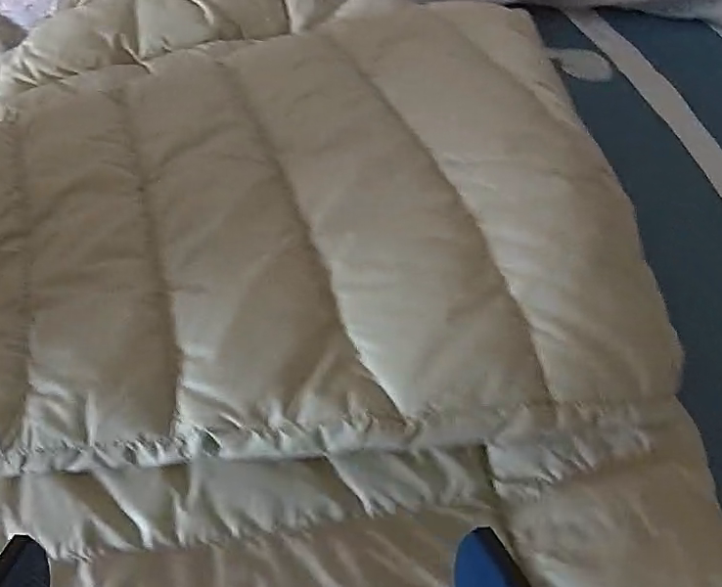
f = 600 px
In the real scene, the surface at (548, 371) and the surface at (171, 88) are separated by 185mm, point to point.
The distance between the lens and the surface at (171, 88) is 235mm.
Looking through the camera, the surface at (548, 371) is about 156mm away.
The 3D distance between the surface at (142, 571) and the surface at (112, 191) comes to 128mm.
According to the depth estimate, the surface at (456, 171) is 195mm from the camera.
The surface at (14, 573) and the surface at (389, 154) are 168mm apart.
